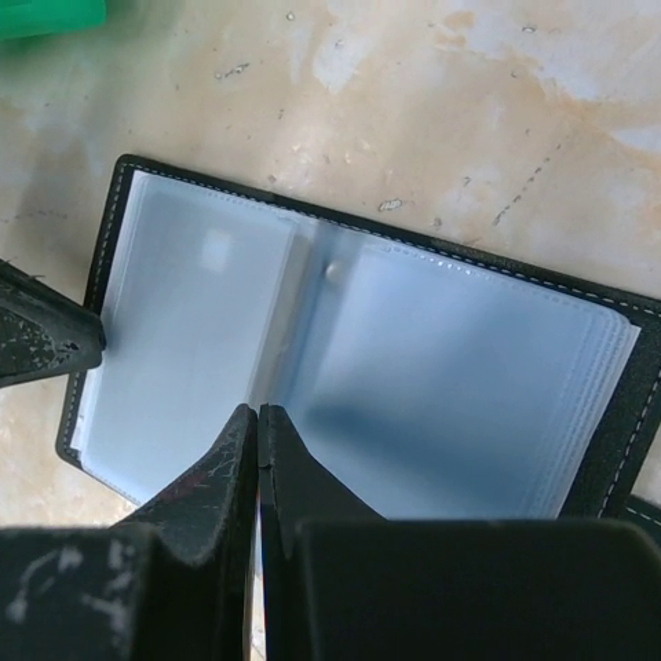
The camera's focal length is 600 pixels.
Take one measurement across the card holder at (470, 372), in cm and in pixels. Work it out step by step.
True size ≈ 14.8 cm
Edge pixels: (102, 320), (638, 465)
Apparent size = √((638 − 102)² + (465 − 320)²) = 555 px
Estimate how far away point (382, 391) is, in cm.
14.6
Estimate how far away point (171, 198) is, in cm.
17.4
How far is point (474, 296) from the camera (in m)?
0.136
